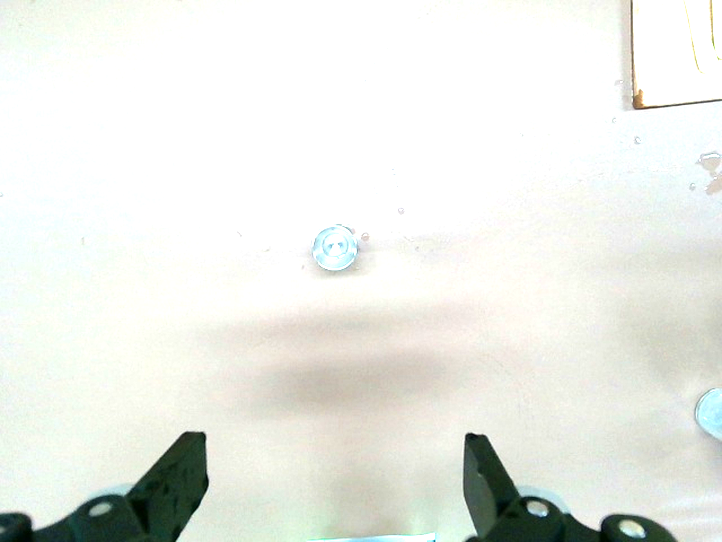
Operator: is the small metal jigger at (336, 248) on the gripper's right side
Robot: Nope.
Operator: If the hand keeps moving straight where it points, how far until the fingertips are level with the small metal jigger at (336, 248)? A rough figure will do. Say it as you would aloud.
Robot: Twelve inches.
